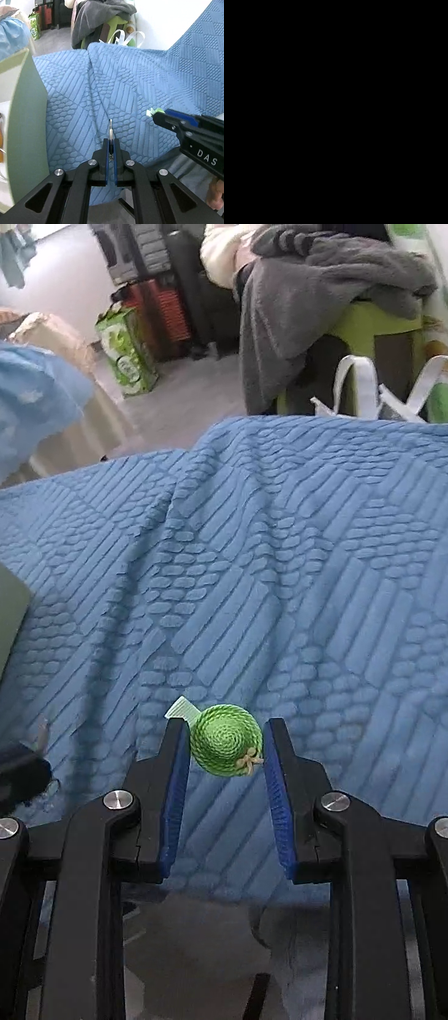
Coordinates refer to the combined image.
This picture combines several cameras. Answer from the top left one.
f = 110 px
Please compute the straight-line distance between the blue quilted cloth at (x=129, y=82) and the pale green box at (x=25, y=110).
Roughly 217 mm.
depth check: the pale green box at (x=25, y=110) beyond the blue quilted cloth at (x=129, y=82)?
No.
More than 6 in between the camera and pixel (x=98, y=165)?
No.
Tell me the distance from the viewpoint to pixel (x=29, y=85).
Roughly 99 mm.
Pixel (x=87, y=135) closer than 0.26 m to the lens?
Yes.
